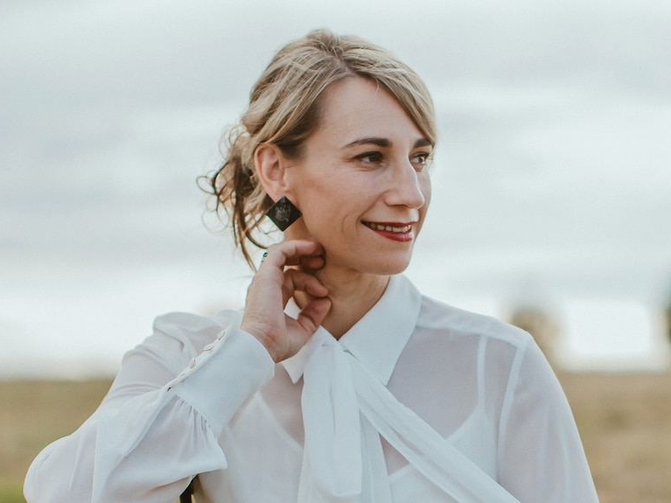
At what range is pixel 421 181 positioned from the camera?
9.64 ft

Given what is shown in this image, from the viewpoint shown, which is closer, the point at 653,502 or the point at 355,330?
the point at 355,330

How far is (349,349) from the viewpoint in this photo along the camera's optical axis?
3.04 metres

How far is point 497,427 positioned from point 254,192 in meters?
1.09

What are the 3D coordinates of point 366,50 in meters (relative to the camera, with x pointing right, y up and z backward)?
(0.09, 0.58, -3.08)

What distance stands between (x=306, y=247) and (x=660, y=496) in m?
16.4

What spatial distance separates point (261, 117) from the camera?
3.21m

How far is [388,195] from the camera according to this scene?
286 centimetres

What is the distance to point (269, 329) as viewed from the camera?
9.52 ft

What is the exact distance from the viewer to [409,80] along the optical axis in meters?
3.00

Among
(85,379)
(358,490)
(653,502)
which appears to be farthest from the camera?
(85,379)

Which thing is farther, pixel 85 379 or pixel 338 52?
pixel 85 379

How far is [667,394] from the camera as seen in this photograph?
26.1 metres

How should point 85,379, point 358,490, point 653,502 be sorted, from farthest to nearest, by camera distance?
1. point 85,379
2. point 653,502
3. point 358,490

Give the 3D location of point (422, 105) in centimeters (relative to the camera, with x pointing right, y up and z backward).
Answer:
(24, 40, -296)

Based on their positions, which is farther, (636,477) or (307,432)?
(636,477)

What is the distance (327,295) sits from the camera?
309 centimetres

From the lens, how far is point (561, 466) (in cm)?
275

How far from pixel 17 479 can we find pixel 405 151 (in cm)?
1553

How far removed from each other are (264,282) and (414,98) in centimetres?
65

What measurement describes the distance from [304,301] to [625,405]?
23326 millimetres

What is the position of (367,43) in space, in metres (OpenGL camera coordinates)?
(0.09, 0.61, -3.15)

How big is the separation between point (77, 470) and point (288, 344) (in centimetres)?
64
